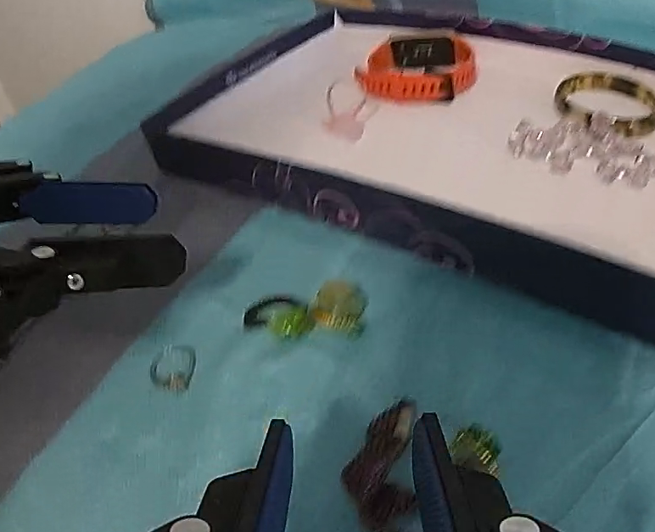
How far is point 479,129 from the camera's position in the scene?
25.3 cm

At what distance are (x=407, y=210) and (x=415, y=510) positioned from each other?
0.101m

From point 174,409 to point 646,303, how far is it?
6.27 inches

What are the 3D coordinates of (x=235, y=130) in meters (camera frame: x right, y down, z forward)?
(-0.056, -0.083, 0.306)

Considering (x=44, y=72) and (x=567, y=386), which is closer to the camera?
(x=567, y=386)

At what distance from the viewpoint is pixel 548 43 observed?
0.276 m

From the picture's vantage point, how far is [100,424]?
0.566ft

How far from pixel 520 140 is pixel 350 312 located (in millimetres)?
130

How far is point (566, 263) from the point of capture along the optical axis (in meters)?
0.149

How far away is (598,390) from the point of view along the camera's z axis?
141 millimetres

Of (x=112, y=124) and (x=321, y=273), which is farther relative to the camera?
(x=112, y=124)

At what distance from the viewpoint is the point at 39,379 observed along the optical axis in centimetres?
19.5

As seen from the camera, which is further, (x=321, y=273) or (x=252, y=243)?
(x=252, y=243)

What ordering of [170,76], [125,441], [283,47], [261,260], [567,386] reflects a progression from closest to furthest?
[567,386], [125,441], [261,260], [283,47], [170,76]

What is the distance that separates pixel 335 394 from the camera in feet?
0.535

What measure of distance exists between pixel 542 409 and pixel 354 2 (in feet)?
1.348

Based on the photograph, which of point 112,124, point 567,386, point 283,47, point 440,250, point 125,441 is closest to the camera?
point 567,386

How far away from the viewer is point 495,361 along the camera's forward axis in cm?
15.8

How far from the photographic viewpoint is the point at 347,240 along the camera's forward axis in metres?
0.214

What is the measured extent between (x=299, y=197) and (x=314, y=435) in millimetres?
106

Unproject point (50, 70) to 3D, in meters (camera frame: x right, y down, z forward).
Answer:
(-0.595, -0.428, 0.952)

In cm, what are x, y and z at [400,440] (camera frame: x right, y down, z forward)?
(2.1, 5.1, 14.6)

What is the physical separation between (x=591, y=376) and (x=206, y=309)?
0.474 ft
